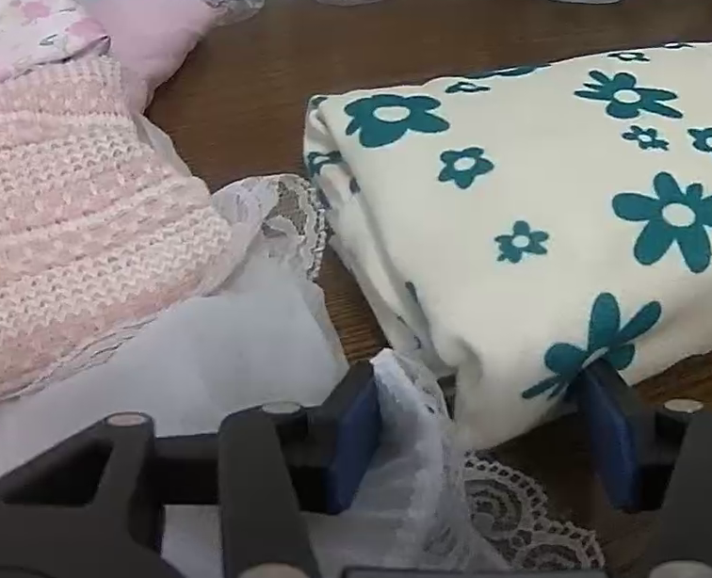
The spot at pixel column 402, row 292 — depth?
15.6cm
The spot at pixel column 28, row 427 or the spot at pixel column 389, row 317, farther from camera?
the spot at pixel column 389, row 317
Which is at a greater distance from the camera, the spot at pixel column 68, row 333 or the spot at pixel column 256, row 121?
the spot at pixel column 256, row 121
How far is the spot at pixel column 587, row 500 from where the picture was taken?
14.5cm
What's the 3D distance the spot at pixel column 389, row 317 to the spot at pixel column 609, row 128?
7.8cm
